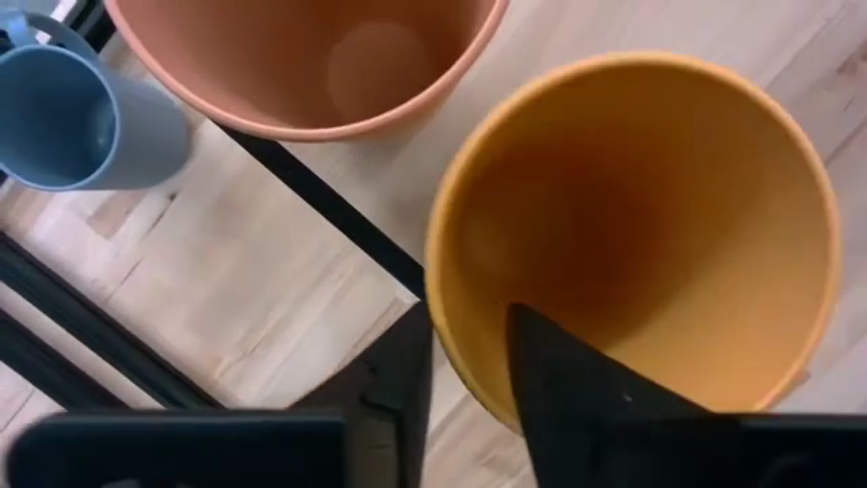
> Turning the picture a quarter turn counterclockwise, is the grey-blue mug at pixel (x=95, y=133) then above or below the orange cup at pixel (x=675, y=252)?
below
> With y measured upward from the image's bottom edge, is the y of the grey-blue mug at pixel (x=95, y=133) greater than the y of the orange cup at pixel (x=675, y=252)?
yes
> Looking at this photo's reflection in a mirror, which side of the picture is the grey-blue mug at pixel (x=95, y=133) on, right or left?
right
> Relative to the orange cup at pixel (x=675, y=252), which way, left or right in the camera view, is the gripper's sideways misalignment?
left
> If the image were displayed upside down on a monitor, which of the grey-blue mug at pixel (x=95, y=133) or the orange cup at pixel (x=675, y=252) would a viewer see further up the screen?
the orange cup
